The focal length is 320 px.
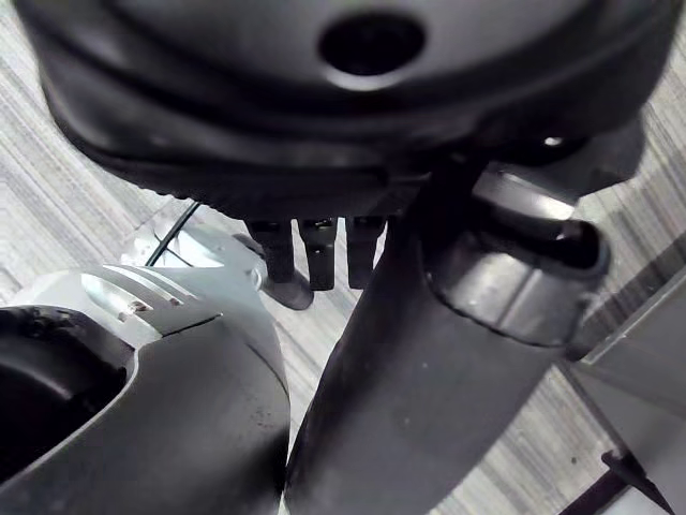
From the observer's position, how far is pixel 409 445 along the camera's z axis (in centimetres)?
6.4

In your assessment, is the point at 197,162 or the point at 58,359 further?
the point at 58,359

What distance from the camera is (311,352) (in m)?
0.672

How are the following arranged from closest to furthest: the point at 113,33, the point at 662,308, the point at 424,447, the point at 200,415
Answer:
the point at 113,33 < the point at 424,447 < the point at 200,415 < the point at 662,308

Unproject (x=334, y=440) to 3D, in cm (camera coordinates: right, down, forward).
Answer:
(-0.5, 4.0, 7.6)

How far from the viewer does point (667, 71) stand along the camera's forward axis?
2.182 ft

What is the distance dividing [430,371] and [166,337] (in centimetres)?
9.6

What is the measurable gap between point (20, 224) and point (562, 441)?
4.028 feet

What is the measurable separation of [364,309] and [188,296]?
138mm

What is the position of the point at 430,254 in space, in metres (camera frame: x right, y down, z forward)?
(0.011, -0.003, 0.050)

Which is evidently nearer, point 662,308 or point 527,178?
point 527,178

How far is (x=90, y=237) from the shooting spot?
59.4cm

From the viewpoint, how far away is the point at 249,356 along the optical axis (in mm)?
129

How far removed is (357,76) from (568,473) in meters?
1.036

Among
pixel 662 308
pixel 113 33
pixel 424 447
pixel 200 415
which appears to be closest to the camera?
pixel 113 33

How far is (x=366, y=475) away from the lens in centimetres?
7.6

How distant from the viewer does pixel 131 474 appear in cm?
6.8

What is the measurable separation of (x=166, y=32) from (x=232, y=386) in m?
0.098

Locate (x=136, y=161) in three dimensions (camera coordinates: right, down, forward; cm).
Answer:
(-4.2, -2.1, 6.1)

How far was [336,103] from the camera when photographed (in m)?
0.051

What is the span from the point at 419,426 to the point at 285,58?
6.5 centimetres

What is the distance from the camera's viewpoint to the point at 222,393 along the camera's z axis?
103 millimetres

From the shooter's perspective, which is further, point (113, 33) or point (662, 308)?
point (662, 308)
